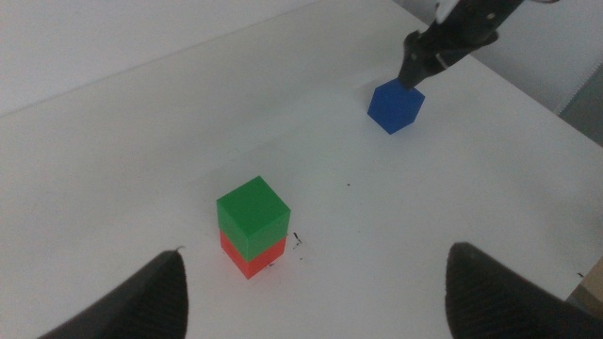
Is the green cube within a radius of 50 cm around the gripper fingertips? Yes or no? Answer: Yes.
